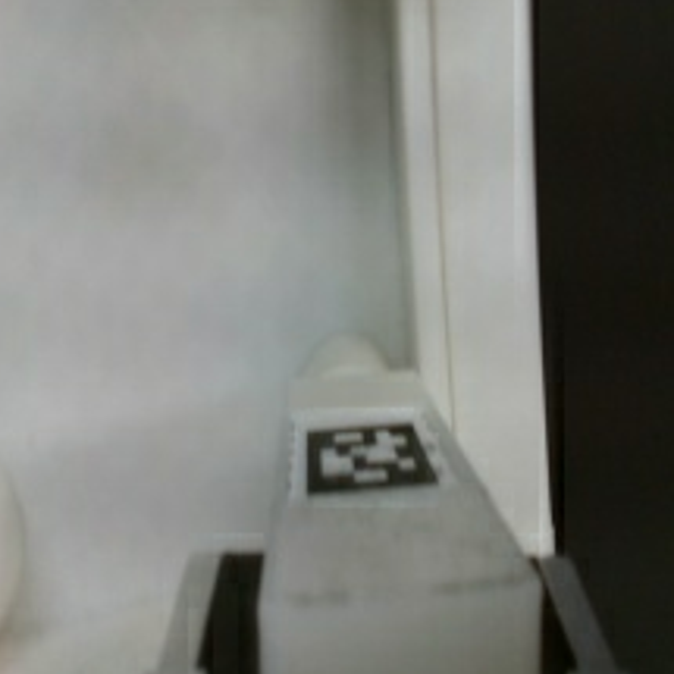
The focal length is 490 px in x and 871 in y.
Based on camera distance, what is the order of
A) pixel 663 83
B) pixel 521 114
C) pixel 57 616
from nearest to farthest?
pixel 521 114
pixel 663 83
pixel 57 616

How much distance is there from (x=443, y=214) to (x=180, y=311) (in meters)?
0.076

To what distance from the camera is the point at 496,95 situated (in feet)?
0.352

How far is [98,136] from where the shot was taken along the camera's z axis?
138 mm

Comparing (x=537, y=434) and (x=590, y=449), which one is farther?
(x=590, y=449)

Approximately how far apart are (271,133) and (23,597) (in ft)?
0.362

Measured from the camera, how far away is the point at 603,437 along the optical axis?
145mm

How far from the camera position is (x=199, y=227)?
0.458 ft

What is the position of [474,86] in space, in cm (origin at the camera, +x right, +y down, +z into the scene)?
(3.0, -3.1, 10.7)

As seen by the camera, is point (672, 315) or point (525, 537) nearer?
point (525, 537)

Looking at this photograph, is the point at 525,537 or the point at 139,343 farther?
the point at 139,343

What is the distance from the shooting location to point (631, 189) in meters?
0.136

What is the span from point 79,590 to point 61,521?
13 mm

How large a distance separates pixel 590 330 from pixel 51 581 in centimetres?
16.5

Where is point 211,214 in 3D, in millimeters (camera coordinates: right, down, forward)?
(-35, -19, 139)

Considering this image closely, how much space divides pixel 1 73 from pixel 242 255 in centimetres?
7.2

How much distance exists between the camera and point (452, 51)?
10.7cm

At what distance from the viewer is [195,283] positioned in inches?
5.56

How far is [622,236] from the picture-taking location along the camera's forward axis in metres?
0.138

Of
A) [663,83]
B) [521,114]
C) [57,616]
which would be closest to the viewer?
[521,114]

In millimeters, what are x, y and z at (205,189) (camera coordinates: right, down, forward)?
(-37, -23, 138)

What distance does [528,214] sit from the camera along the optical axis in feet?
0.359

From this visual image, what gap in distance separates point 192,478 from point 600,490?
0.121m
